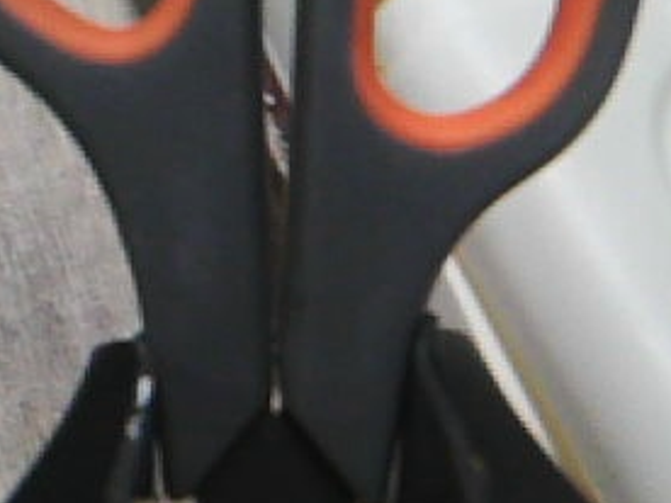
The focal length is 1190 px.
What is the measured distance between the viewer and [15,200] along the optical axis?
1.035 feet

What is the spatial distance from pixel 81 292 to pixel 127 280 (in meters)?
0.013

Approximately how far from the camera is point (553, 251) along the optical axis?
20.6 cm

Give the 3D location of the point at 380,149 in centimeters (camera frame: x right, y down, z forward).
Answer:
(0.4, -1.0, 11.3)

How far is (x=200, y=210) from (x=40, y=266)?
211 mm

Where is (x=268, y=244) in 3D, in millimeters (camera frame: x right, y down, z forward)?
(-7, -1, 118)

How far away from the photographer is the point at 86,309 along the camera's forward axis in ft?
1.031

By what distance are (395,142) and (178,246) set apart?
0.023 meters

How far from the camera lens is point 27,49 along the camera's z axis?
4.20 inches

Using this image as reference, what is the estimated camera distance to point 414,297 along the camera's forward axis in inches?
4.59

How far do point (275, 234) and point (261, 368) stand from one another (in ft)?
0.043

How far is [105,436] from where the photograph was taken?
3.76 inches

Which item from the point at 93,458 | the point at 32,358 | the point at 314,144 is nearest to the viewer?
the point at 93,458

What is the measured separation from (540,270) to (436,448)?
0.117 m

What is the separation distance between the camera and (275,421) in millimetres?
122

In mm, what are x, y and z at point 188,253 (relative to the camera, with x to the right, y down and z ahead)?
(-14, 0, 113)

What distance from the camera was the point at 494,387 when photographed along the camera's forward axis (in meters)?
0.104

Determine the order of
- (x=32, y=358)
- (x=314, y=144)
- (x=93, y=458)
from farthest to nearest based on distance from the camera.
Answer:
(x=32, y=358) > (x=314, y=144) > (x=93, y=458)

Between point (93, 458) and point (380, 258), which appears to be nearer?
point (93, 458)

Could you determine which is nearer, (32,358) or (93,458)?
(93,458)

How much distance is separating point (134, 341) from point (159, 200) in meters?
0.014

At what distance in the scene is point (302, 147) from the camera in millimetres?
113

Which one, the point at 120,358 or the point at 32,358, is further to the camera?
the point at 32,358
